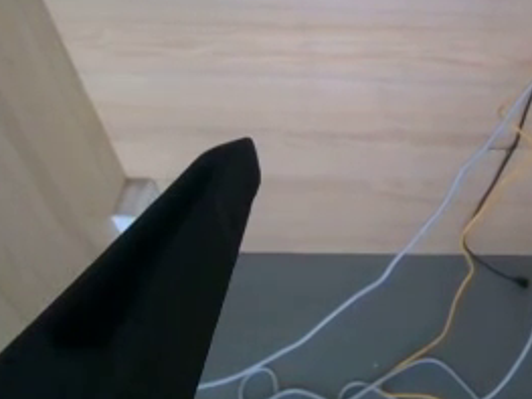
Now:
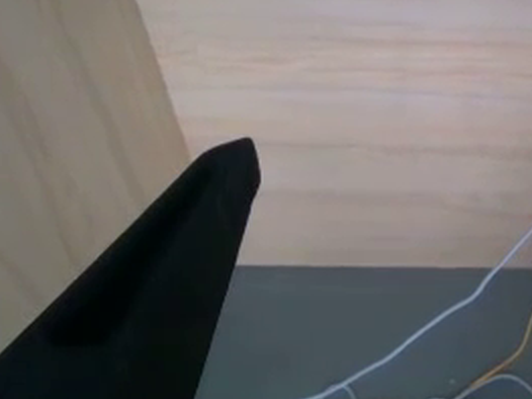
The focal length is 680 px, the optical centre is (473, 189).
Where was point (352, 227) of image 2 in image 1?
[280, 213]
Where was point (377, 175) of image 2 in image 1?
[296, 159]
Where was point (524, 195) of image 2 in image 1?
[445, 180]
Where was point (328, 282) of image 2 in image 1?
[260, 267]
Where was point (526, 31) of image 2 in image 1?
[424, 14]
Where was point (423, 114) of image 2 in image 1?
[333, 98]
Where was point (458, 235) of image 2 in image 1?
[385, 221]
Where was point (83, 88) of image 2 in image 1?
out of view
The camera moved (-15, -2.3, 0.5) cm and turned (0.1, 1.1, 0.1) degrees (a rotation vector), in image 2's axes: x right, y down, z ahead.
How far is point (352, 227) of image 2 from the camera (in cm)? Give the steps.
Match in image 1: (280, 213)
Lens distortion: small
Corrected for the turn = (280, 213) rotated by (-0.1, -1.1, -0.1) degrees = (266, 215)
Shift in x = 266 − 352 = -86 px
Pixels from centre = 266 − 473 = -207 px
Depth = (focal length × move right − pixels from centre × move ahead) ÷ shift = (680 × (-15) − (-207) × 0.5) ÷ (-86) = (-10200 − (-103.5)) ÷ (-86) = -10096.5 ÷ (-86) = 117.4 cm
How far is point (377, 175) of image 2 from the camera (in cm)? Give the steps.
Match in image 1: (296, 159)
Lens distortion: small
Corrected for the turn = (296, 159) rotated by (-0.1, -1.1, -0.1) degrees = (282, 160)
Shift in x = 282 − 377 = -95 px
Pixels from centre = 282 − 473 = -191 px
Depth = (focal length × move right − pixels from centre × move ahead) ÷ shift = (680 × (-15) − (-191) × 0.5) ÷ (-95) = (-10200 − (-95.5)) ÷ (-95) = -10104.5 ÷ (-95) = 106.4 cm
